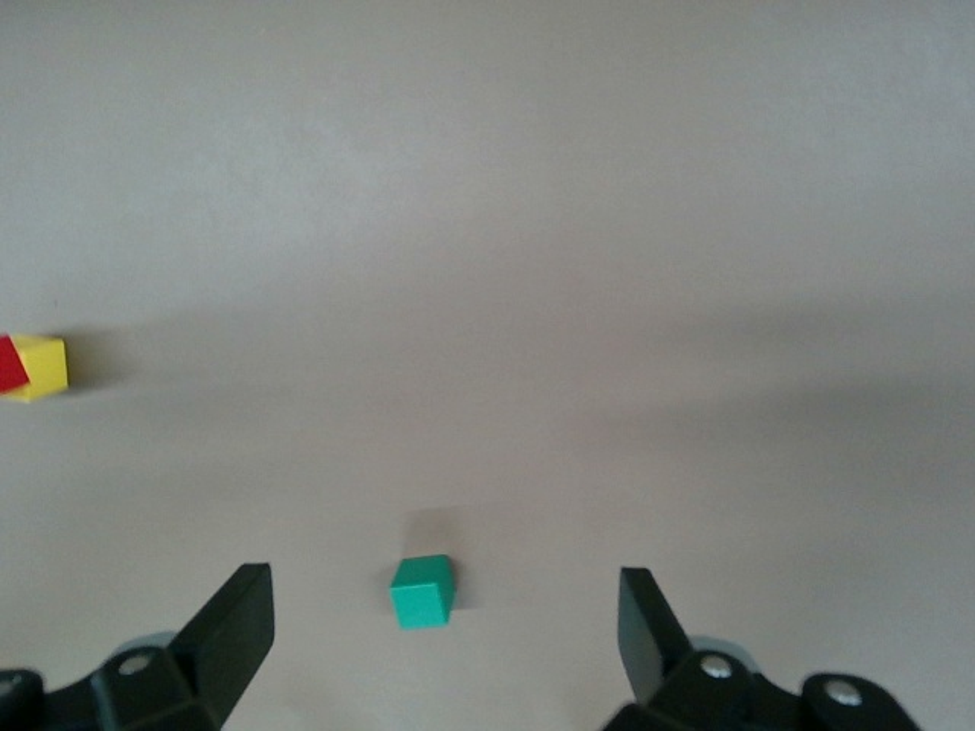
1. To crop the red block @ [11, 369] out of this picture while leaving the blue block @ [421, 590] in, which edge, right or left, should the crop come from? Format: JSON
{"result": "left"}
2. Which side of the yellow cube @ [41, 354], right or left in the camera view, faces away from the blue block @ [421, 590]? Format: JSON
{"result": "left"}
